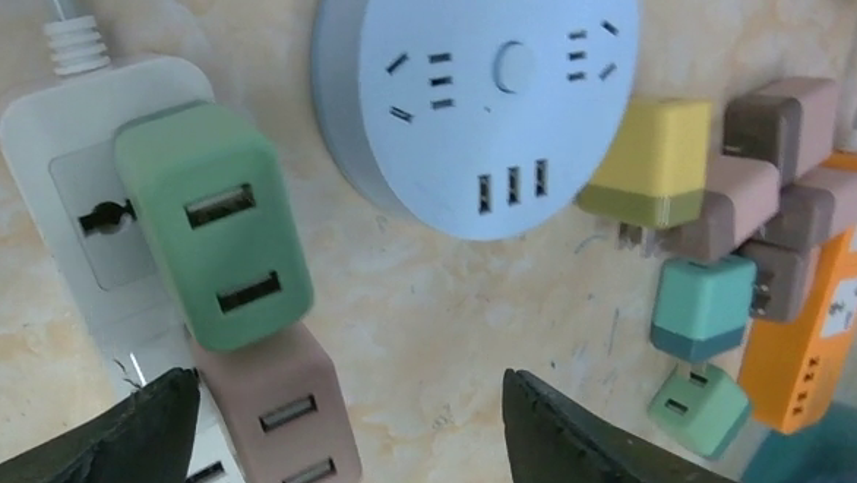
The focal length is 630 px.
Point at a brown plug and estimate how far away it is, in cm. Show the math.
Pixel: (280, 426)
Endpoints: (230, 435), (338, 388)
Apparent size = √((338 − 230)² + (435 − 388)²) = 118 px
Real size ≈ 2.5 cm
Depth = focal length × real size ÷ apparent size = 630 × 2.5 ÷ 118 = 13.3 cm
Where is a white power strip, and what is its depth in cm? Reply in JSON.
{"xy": [75, 133], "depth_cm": 14.0}
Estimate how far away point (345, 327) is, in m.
0.228
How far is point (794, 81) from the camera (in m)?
0.290
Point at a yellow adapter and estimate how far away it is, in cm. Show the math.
Pixel: (645, 161)
Endpoints: (638, 229), (648, 99)
Apparent size = √((648 − 638)² + (229 − 99)²) = 130 px
Real size ≈ 4.7 cm
Depth = focal length × real size ÷ apparent size = 630 × 4.7 ÷ 130 = 22.8 cm
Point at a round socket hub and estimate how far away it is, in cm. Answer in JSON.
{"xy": [478, 73], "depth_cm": 18.5}
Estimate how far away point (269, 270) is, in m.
0.122
